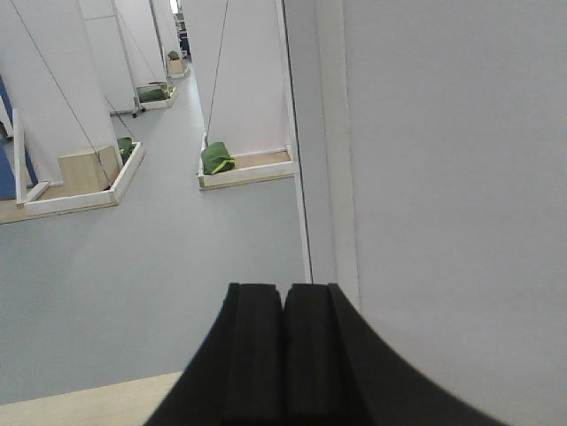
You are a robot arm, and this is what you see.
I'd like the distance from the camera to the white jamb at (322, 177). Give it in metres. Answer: 0.53
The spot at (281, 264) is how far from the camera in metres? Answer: 1.86
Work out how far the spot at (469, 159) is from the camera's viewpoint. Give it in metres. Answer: 0.55
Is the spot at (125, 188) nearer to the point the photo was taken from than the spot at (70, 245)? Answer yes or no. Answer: No
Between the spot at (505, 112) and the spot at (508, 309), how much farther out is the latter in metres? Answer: 0.11
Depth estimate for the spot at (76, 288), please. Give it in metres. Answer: 1.88
